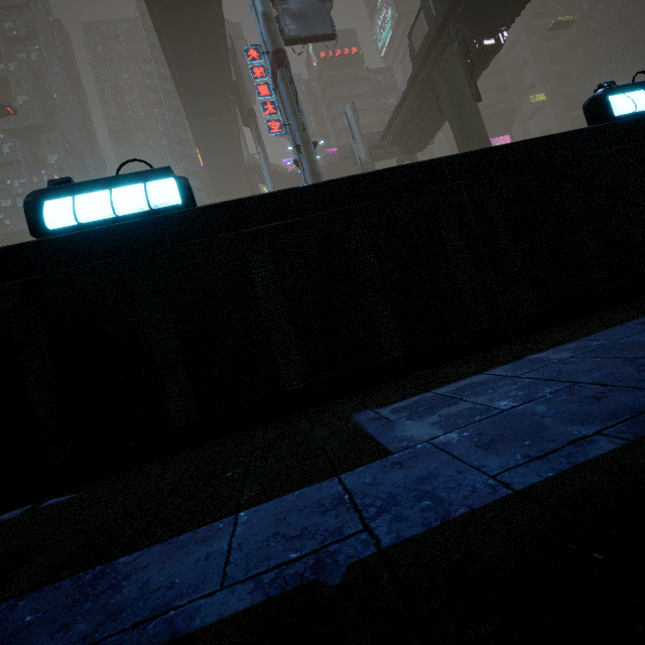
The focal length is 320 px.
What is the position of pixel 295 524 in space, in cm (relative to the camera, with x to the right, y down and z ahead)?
(-9, 66, 106)

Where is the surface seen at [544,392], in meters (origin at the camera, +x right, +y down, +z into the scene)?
(1.09, 0.34, 1.58)

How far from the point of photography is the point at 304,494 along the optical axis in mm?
1253

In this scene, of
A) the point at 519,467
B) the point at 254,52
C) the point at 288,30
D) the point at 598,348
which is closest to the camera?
the point at 519,467

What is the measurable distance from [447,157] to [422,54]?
91.9 feet

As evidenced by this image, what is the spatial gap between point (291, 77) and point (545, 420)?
20.1 m

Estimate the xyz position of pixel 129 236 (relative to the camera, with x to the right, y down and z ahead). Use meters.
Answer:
(-1.66, -0.74, 2.77)

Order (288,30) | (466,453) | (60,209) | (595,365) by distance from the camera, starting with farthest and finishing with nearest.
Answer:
(288,30)
(60,209)
(595,365)
(466,453)

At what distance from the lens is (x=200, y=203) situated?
182 feet

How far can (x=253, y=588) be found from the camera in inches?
32.5

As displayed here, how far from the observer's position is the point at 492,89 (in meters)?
63.2

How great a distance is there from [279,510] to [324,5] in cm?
2714

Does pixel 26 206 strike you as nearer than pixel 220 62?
Yes

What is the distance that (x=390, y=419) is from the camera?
1.86m

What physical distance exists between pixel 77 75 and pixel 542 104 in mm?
102865

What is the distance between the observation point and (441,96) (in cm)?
2086

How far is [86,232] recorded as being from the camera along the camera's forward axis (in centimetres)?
272

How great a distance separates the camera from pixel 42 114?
181 feet

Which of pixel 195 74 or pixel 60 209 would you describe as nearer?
pixel 60 209

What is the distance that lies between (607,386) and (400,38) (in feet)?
314

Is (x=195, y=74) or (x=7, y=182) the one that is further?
(x=7, y=182)

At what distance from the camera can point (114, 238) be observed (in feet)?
9.01

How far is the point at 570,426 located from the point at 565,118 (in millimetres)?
105970
